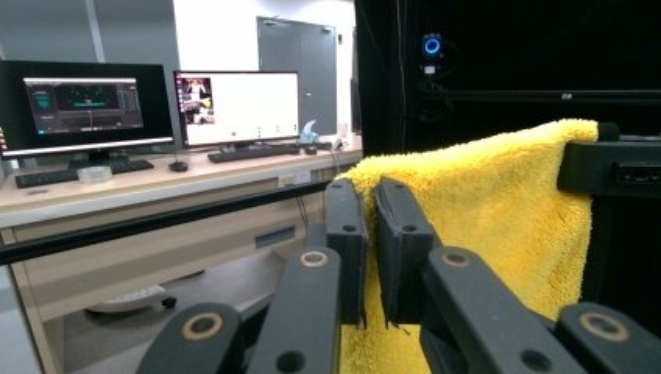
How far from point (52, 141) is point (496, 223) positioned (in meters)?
1.677

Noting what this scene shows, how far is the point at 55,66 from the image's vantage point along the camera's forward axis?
50.90 inches

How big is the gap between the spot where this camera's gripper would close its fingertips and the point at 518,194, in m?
0.100

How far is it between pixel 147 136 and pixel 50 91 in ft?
1.211

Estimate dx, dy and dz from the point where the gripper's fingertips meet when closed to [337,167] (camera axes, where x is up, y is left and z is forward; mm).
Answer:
(107, -23, 1603)

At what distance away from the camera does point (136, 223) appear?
2.997 feet

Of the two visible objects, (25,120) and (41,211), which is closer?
(41,211)

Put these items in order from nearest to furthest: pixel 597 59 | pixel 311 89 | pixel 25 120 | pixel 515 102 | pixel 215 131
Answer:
pixel 597 59 < pixel 515 102 < pixel 25 120 < pixel 215 131 < pixel 311 89

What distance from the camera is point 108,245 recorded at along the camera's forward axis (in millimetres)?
1193

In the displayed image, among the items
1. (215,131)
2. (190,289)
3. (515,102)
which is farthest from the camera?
(190,289)

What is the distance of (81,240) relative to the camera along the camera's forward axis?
2.765ft

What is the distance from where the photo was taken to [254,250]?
61.30 inches

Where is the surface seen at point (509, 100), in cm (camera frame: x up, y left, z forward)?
(29.6, -60.6, 114.7)

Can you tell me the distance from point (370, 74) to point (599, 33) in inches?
29.50

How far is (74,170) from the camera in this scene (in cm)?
130.2

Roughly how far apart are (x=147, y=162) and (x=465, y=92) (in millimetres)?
1324

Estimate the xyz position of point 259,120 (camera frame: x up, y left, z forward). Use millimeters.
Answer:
(347, 373, 1765)

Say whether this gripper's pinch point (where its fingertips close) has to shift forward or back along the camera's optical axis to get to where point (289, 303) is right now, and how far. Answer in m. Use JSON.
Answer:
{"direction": "back", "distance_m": 0.058}

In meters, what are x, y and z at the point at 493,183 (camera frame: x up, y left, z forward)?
(0.002, -0.078, 0.162)

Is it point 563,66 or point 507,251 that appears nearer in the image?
point 507,251

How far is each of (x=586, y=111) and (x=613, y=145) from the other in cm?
111.4

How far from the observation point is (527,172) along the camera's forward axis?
0.165 m

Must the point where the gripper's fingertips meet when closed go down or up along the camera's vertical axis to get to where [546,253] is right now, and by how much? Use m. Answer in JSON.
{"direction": "down", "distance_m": 0.027}

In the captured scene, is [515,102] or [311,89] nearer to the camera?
[515,102]

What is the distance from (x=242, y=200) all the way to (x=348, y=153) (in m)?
0.782

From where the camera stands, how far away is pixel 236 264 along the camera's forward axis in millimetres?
2100

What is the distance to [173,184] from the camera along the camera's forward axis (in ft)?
4.097
